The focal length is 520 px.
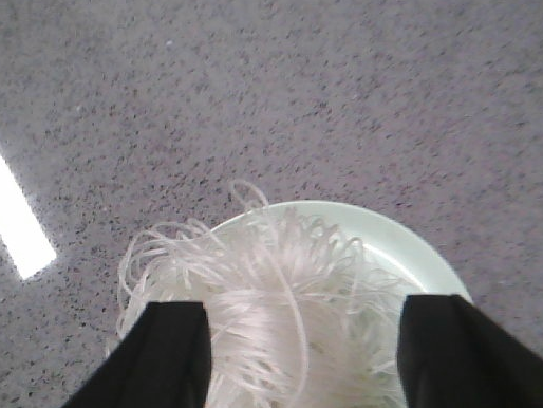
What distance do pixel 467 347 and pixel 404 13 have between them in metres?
0.372

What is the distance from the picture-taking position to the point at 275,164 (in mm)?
350

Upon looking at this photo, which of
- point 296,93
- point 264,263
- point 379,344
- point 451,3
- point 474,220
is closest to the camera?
point 264,263

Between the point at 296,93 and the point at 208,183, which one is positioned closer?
the point at 208,183

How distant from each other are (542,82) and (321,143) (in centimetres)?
15.9

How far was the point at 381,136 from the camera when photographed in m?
0.350

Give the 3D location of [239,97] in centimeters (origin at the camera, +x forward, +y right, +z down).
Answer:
(38.6, -2.4, -7.9)

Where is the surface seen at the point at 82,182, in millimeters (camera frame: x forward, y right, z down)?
(362, -129, -15)

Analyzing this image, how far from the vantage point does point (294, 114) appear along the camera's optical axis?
37.1cm

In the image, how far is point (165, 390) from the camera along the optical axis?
8.3 cm

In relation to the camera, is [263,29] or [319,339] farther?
[263,29]

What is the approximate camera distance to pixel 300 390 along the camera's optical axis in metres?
0.201

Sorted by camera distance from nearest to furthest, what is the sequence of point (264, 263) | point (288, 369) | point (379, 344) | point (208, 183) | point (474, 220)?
1. point (288, 369)
2. point (264, 263)
3. point (379, 344)
4. point (474, 220)
5. point (208, 183)

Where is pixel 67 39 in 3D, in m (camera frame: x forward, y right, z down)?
(0.447, -0.172, -0.139)

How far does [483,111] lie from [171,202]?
21.8cm

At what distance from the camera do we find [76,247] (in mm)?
335

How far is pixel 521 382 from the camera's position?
7.8 cm

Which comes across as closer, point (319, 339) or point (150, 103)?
point (319, 339)

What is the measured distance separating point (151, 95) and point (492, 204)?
10.05 inches

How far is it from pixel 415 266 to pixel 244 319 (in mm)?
111

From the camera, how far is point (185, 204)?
0.342 meters

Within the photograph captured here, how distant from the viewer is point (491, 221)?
304mm

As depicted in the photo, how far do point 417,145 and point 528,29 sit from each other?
0.140m
